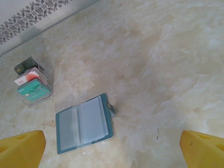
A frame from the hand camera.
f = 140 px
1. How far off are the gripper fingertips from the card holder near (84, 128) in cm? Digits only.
24.2
